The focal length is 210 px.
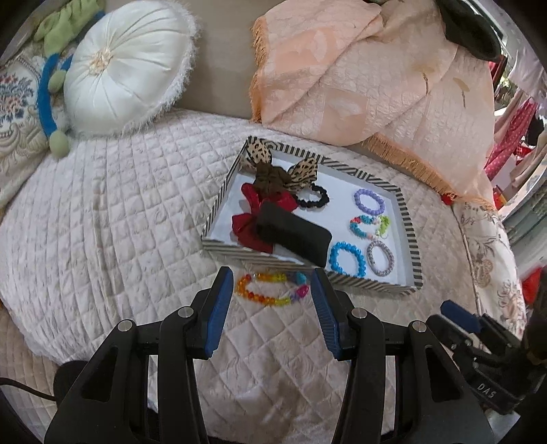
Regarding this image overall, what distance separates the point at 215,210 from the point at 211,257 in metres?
0.060

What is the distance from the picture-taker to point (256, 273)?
0.254 metres

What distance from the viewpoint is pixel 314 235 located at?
0.888 feet

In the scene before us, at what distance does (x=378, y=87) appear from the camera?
0.351 meters

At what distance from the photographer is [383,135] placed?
0.419m

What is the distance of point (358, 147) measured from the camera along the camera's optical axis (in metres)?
0.470

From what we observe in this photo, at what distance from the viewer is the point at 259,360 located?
19.6cm

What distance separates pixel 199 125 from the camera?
0.427 m

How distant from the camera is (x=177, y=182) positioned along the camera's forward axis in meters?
0.321

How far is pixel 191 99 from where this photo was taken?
469 millimetres

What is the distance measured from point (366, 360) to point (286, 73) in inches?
18.23

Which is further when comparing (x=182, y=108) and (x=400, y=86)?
(x=182, y=108)

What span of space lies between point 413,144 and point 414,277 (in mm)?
345

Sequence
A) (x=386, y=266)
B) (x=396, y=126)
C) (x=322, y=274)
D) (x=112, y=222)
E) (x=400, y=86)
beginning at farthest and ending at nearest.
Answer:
1. (x=396, y=126)
2. (x=400, y=86)
3. (x=386, y=266)
4. (x=112, y=222)
5. (x=322, y=274)

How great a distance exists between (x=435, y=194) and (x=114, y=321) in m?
0.807

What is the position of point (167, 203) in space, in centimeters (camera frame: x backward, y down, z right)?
(-29.3, -3.2, -15.6)

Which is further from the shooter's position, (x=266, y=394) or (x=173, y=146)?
(x=173, y=146)

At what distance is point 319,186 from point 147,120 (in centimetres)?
38.4

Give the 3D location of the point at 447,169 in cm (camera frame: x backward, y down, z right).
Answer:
(-44.6, -16.3, 52.4)

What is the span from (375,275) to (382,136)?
13.15 inches

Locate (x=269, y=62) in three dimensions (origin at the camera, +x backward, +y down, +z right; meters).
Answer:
(-0.342, -0.333, -0.001)

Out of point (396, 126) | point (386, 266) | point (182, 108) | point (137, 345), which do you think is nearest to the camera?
point (137, 345)

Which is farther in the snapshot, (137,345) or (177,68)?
(177,68)
